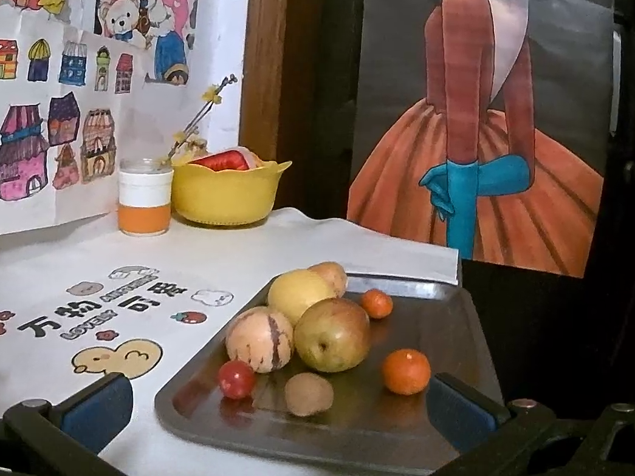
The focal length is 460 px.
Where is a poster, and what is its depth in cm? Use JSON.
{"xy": [485, 80], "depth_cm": 85.5}
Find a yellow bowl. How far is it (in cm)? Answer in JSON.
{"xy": [228, 198], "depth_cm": 67.1}
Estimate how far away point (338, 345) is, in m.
0.29
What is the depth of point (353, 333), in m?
0.29
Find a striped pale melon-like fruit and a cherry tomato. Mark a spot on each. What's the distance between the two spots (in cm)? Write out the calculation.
Striped pale melon-like fruit: at (262, 335), depth ≈ 29.9 cm
Cherry tomato: at (235, 379), depth ≈ 27.5 cm
Offset across the image ≈ 2.9 cm
Depth offset = 29.9 - 27.5 = 2.4 cm
Distance = √(offset across the image² + depth offset²) = √(2.9² + 2.4²) = 3.8 cm
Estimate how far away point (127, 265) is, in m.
0.52
